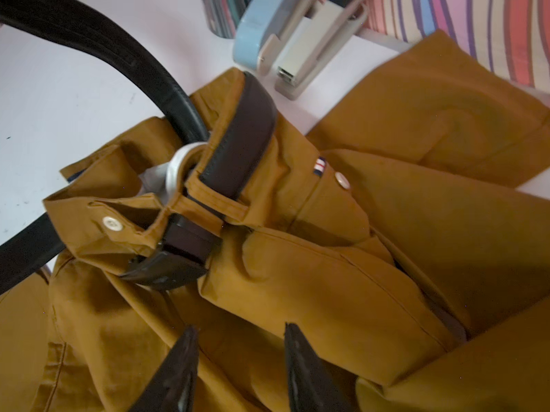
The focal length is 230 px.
1. to get to the pale round waist button at (111, 222), which way does the gripper go and how far on each axis
Measure in m. Return JSON. Use signs: + is right and up and forward.
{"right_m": -0.094, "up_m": 0.005, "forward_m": 0.078}
